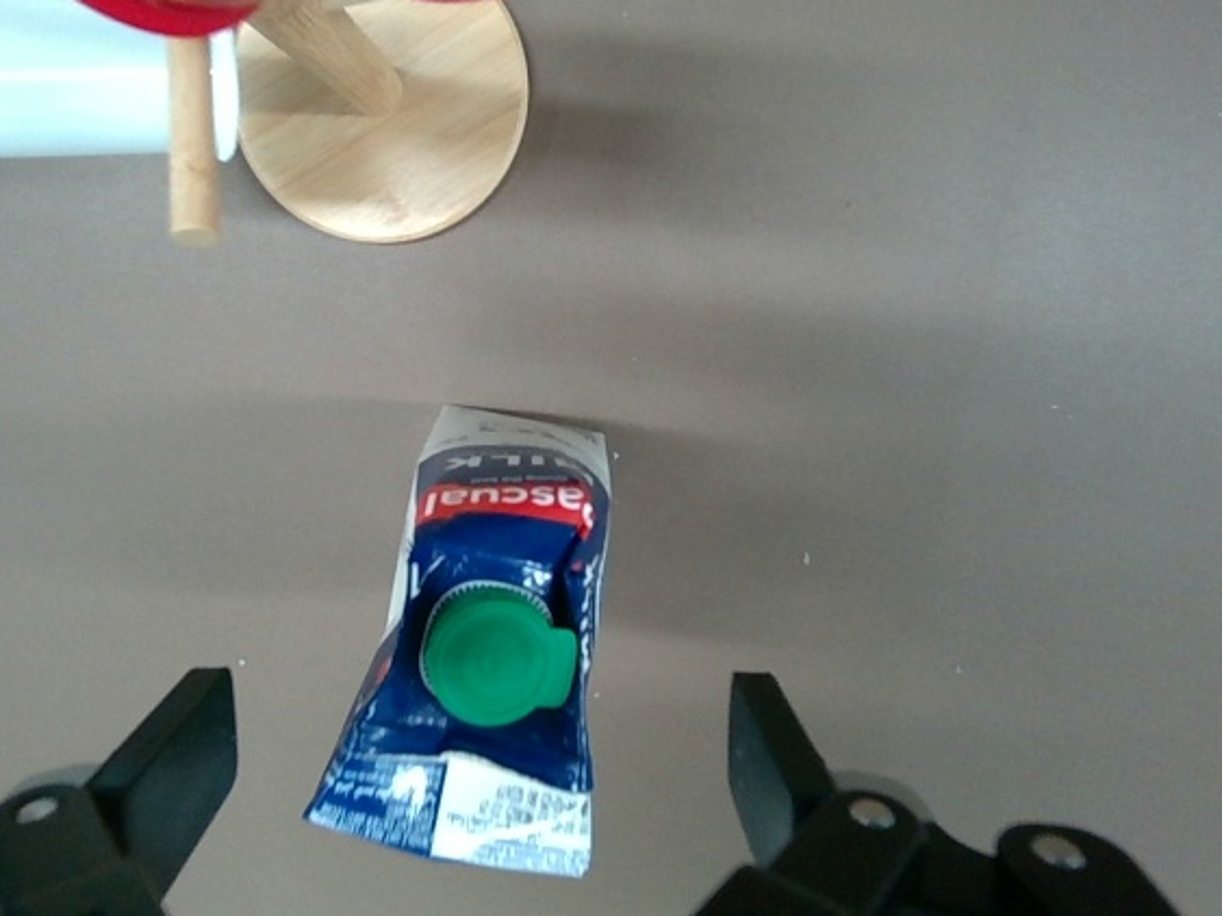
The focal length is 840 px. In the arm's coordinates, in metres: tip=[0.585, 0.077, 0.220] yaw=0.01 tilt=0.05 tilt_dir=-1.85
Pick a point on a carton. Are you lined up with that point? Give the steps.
Carton: pixel (495, 504)
Going straight down, the gripper lands at: (491, 656)
Error right in the image ~ 0.000 m
Error up in the image ~ 0.030 m
Image right, in the arm's axes = (cos(yaw), sin(yaw)) = (cos(0.01), sin(0.01)) = (1.000, 0.010)
Image up, in the arm's axes = (-sin(yaw), cos(yaw)) = (-0.010, 1.000)
Move = error right * image right + error up * image up = 0.000 * (1.000, 0.010) + 0.030 * (-0.010, 1.000) = (0.000, 0.030) m
New position = tip + move = (0.585, 0.077) + (0.000, 0.030) = (0.585, 0.107) m
Distance to move = sqrt(0.000**2 + 0.030**2) = 0.030 m
Lined up (within 0.02 m)? 0.030 >= 0.02, so no
